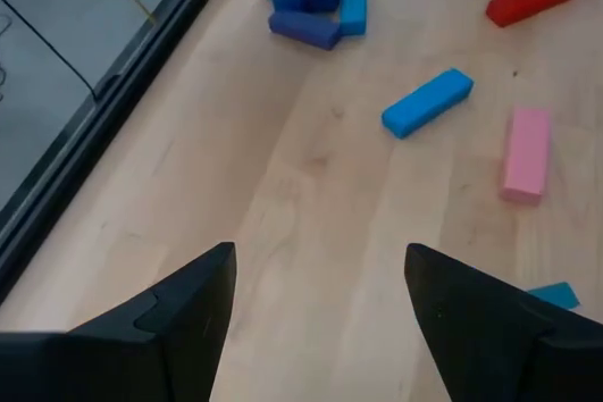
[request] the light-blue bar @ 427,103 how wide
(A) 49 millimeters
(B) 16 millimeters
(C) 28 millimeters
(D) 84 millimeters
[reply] C
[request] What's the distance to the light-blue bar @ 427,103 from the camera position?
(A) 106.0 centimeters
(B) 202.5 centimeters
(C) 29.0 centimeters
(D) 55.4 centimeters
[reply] C
